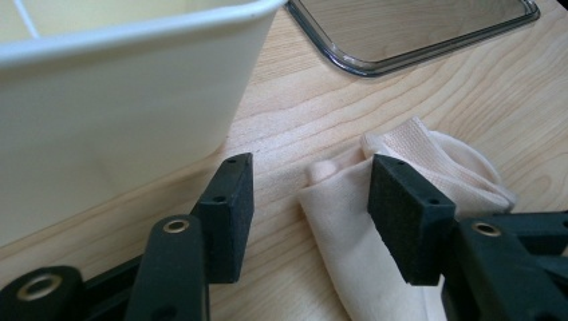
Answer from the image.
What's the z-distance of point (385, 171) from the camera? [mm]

~90 millimetres.

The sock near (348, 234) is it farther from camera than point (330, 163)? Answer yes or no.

No.

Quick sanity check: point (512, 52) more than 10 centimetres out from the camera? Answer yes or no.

Yes.

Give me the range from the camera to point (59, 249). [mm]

~94 millimetres.

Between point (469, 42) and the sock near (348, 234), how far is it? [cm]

~22.5 centimetres.

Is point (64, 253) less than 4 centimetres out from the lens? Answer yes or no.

No.

